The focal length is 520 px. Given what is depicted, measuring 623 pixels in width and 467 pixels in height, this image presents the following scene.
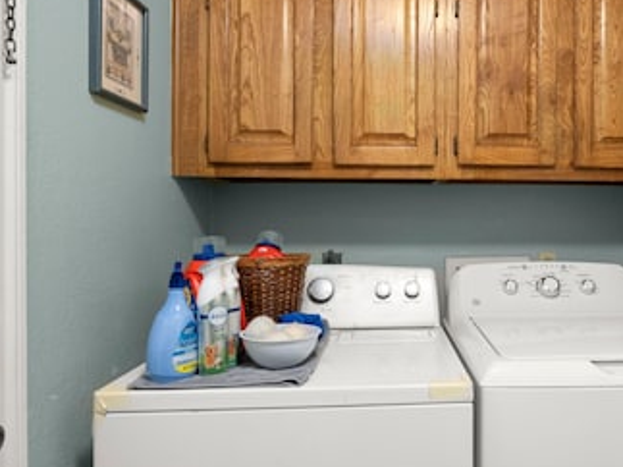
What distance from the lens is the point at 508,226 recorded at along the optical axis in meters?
1.87

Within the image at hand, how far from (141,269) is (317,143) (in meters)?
0.61

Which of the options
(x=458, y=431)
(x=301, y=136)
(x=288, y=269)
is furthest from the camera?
(x=301, y=136)

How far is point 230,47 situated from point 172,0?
21 centimetres

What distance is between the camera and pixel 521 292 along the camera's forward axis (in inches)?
59.6

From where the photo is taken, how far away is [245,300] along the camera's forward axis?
1372 mm

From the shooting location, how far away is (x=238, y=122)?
1653 millimetres

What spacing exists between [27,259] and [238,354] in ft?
1.44

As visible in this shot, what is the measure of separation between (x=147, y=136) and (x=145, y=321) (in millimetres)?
509

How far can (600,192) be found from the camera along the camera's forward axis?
1812 millimetres

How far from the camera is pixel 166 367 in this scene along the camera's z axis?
1.10 metres

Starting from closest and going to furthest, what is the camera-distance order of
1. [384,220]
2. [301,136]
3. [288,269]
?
[288,269] → [301,136] → [384,220]

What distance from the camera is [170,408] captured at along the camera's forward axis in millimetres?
1055

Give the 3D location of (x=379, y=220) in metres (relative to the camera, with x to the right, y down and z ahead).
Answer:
(0.26, -0.05, 1.93)

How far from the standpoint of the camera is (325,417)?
1.02 m

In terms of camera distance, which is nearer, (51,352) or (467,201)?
(51,352)

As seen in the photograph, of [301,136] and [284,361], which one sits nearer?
[284,361]

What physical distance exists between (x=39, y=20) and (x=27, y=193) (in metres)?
0.33

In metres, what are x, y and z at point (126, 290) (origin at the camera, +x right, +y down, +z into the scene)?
(-0.45, 0.14, 1.44)

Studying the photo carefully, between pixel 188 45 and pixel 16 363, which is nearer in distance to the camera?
pixel 16 363

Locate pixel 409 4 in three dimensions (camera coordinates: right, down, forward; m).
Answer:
(0.31, -0.70, 1.56)

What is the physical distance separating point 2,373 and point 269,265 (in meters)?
0.56

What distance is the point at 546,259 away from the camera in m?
1.84
